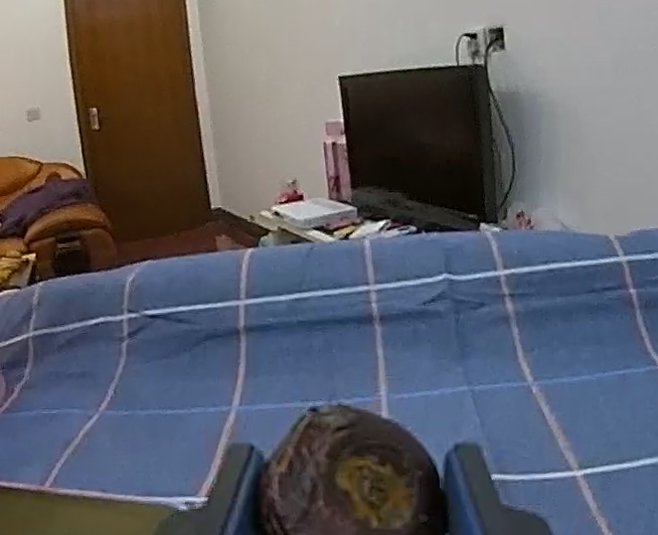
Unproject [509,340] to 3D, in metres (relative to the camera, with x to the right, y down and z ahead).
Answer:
(0.115, 0.046, 0.379)

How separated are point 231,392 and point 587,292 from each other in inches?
9.55

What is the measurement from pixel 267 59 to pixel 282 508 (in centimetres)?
331.1

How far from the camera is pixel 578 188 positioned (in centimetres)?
150.3

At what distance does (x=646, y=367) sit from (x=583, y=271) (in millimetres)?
83

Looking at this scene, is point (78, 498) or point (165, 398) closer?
point (78, 498)

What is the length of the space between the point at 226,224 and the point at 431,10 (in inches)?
108.20

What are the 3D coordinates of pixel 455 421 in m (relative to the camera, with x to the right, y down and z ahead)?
(0.068, 0.083, 0.318)

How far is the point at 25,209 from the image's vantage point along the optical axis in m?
3.179

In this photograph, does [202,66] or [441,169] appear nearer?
[441,169]

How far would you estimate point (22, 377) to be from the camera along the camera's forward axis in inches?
16.62

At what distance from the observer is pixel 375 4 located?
215.3 cm

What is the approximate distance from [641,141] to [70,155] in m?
3.695

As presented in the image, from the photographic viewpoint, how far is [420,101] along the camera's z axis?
1.793 metres

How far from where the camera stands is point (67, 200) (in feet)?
10.953

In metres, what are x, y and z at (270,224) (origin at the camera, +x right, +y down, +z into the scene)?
(-0.236, -0.172, 2.463)

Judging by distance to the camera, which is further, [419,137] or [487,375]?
[419,137]

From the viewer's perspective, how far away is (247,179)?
388.9 centimetres

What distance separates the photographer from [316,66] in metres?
2.692

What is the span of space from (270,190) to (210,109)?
3.801ft

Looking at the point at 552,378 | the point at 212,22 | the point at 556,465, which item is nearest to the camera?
the point at 556,465

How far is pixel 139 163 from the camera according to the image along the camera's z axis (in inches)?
165.81

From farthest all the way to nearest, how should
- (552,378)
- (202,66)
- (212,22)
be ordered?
(202,66) > (212,22) > (552,378)
